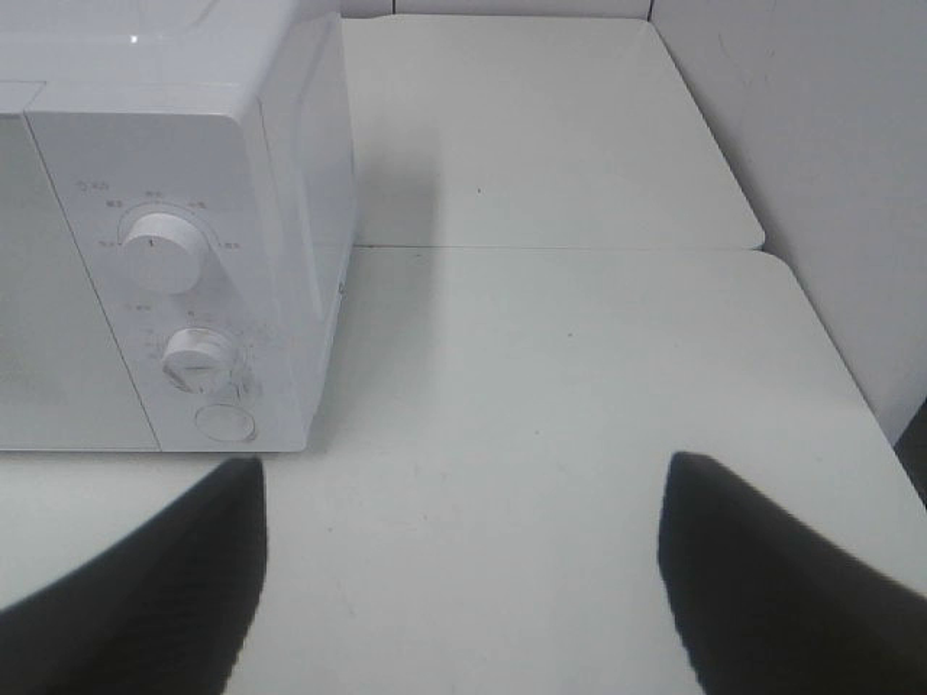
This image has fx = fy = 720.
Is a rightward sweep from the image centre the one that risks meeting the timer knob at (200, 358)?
No
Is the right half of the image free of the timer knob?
Yes
